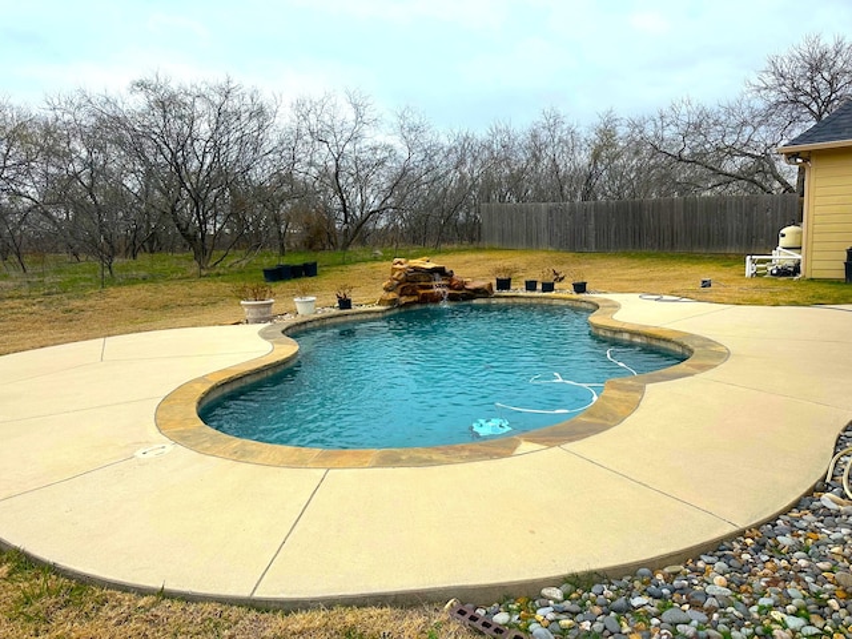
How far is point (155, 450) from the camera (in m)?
3.36
